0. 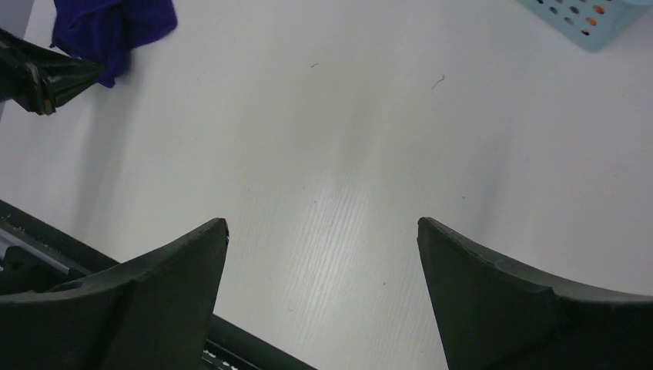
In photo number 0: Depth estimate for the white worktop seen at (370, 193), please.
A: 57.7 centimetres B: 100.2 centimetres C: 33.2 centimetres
C: 33.2 centimetres
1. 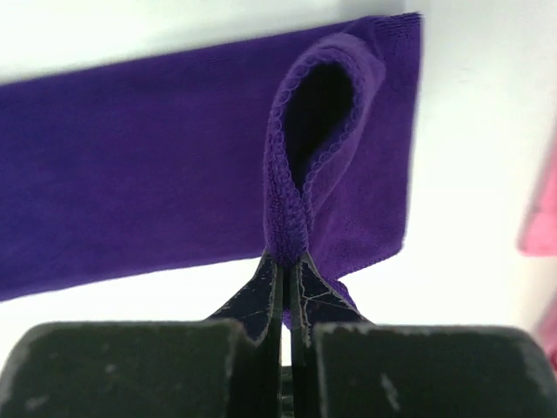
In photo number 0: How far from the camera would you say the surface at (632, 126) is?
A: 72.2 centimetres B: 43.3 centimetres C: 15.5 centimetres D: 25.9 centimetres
D: 25.9 centimetres
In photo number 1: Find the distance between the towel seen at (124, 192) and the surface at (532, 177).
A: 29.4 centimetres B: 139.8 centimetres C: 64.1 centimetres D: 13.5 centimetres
A: 29.4 centimetres
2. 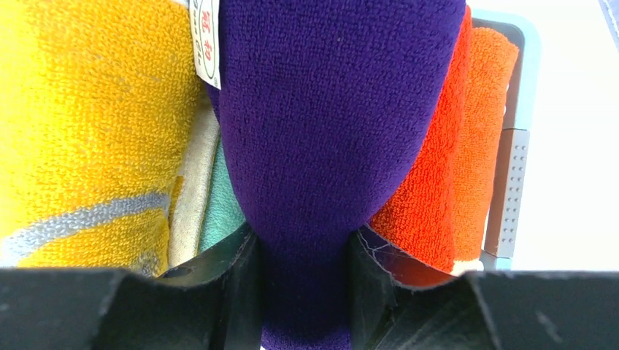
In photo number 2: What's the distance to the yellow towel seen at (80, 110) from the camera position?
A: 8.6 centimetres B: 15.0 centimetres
A: 8.6 centimetres
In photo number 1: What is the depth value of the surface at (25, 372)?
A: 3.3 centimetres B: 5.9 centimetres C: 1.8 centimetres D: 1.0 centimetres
A: 3.3 centimetres
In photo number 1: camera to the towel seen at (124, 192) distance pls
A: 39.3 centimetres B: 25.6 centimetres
B: 25.6 centimetres
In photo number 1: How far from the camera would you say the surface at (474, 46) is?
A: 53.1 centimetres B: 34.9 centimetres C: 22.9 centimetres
C: 22.9 centimetres
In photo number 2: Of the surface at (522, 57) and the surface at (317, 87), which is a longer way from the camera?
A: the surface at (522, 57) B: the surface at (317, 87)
A: the surface at (522, 57)
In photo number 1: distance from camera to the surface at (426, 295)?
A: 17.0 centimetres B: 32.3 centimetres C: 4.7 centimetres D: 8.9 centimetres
B: 32.3 centimetres
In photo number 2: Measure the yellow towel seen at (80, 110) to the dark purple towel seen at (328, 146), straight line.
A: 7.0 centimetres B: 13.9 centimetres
A: 7.0 centimetres
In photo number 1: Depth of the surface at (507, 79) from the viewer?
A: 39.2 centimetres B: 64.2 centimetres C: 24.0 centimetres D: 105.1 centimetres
C: 24.0 centimetres
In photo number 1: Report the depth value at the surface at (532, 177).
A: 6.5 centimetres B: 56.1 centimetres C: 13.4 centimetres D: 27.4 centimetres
D: 27.4 centimetres
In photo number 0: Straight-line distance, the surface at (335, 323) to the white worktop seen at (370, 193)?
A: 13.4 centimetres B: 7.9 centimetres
A: 13.4 centimetres
